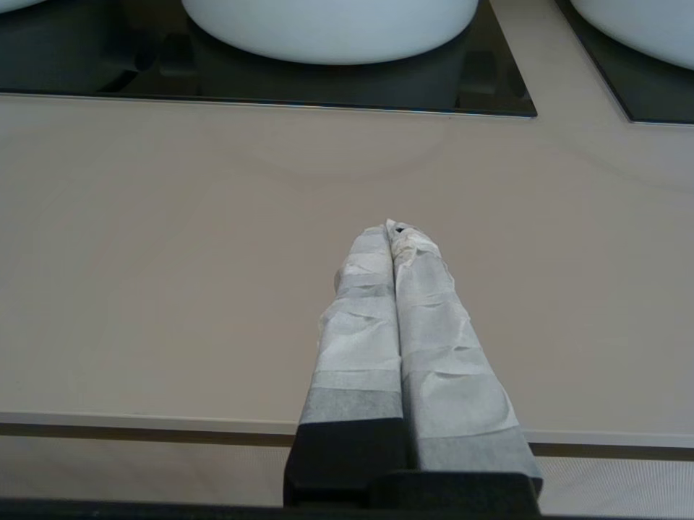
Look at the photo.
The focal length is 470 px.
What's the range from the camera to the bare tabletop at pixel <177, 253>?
~9.9 inches
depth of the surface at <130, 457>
~7.8 inches
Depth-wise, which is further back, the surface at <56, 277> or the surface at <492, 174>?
the surface at <492, 174>
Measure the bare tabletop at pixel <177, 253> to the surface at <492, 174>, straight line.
~7.9 inches
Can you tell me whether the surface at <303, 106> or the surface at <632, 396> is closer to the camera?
the surface at <632, 396>
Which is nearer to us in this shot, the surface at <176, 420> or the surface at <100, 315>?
the surface at <176, 420>
